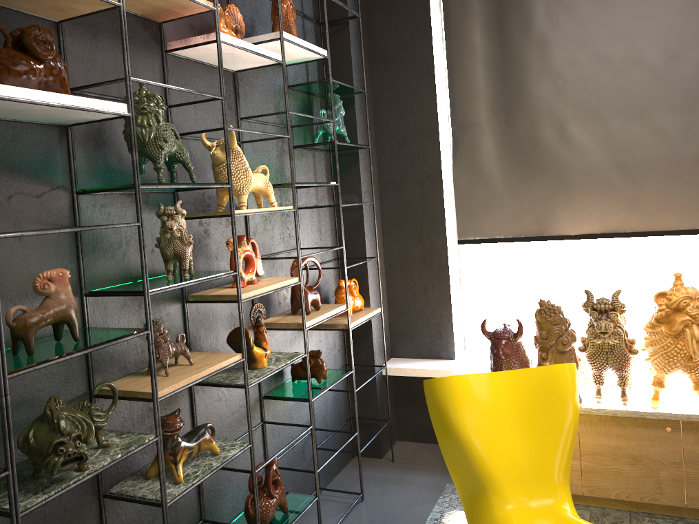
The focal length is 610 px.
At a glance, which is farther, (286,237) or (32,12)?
(286,237)

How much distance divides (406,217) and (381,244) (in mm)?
250

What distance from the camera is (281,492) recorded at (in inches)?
108

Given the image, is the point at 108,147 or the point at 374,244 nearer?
the point at 108,147

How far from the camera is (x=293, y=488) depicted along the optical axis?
3260 millimetres

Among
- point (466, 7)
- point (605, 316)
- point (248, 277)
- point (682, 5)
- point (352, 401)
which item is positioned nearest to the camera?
point (248, 277)

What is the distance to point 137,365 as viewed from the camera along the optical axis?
224cm

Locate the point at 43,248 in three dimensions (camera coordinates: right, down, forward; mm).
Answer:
(-942, -43, 1881)

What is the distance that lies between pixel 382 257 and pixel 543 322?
128 cm

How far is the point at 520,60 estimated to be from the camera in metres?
3.54

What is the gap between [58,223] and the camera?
1932 mm

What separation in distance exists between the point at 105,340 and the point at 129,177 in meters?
0.69

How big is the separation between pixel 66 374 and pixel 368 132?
2273mm

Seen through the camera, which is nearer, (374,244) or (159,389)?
(159,389)

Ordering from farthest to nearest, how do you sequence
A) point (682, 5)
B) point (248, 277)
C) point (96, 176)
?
1. point (682, 5)
2. point (248, 277)
3. point (96, 176)

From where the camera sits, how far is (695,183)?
3280mm

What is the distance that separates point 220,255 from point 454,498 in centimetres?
183

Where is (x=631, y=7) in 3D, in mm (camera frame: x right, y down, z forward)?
(1567, -1411, 3291)

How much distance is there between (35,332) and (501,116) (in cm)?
287

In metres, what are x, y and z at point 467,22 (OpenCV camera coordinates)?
(0.73, -1.47, 3.65)

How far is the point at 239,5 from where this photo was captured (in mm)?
2880

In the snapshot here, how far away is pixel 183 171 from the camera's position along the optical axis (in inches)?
97.9

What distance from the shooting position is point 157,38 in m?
2.35
